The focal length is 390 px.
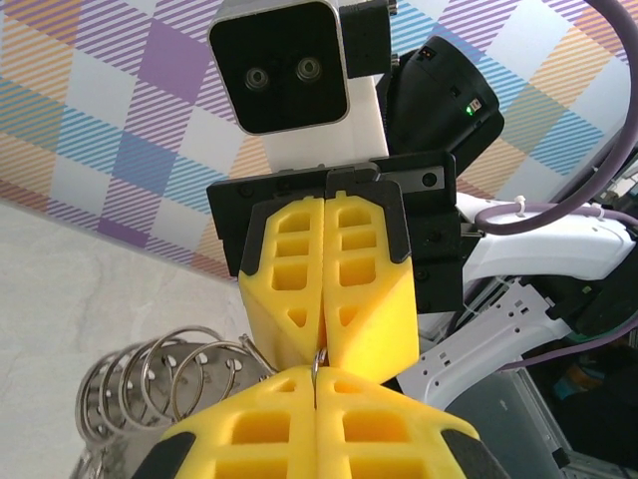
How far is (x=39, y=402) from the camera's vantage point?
1.373 ft

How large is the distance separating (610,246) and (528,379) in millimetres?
737

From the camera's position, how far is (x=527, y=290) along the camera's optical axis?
1.412 ft

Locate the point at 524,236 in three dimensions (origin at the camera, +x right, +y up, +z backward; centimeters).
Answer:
(16.4, 0.4, -30.1)

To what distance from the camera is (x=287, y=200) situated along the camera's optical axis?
139 millimetres

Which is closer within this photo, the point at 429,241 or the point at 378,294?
the point at 378,294

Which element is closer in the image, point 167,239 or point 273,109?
point 273,109

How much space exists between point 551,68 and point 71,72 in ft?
2.35

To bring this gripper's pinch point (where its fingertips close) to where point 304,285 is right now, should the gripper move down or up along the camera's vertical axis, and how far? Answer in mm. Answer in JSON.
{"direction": "up", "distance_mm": 22}

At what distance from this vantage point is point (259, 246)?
0.12 m

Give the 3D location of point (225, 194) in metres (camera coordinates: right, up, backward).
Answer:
(-0.035, 0.019, -0.157)

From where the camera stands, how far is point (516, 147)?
658 millimetres

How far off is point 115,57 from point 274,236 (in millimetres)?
574

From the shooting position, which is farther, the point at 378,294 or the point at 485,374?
the point at 485,374

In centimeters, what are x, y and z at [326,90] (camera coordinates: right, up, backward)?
(0.4, 5.2, -13.4)

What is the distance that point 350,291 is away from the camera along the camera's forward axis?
10.2 cm

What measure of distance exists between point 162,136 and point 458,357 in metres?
0.54

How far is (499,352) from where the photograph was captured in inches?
17.15

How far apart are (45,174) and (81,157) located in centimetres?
7.5

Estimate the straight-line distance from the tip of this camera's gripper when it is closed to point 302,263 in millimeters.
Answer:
35

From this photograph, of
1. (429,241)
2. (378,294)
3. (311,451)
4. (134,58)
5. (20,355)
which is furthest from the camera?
(134,58)

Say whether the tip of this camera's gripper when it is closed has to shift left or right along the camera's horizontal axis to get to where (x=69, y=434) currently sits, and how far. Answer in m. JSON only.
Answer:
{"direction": "left", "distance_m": 0.258}

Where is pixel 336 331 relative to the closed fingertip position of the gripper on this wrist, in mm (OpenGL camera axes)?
(5, 13, -1)

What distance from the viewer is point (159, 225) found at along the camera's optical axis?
2.343 feet

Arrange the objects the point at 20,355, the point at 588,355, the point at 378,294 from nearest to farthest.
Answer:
the point at 378,294 < the point at 20,355 < the point at 588,355

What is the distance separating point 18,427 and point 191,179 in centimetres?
41.2

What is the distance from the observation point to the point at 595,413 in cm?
174.7
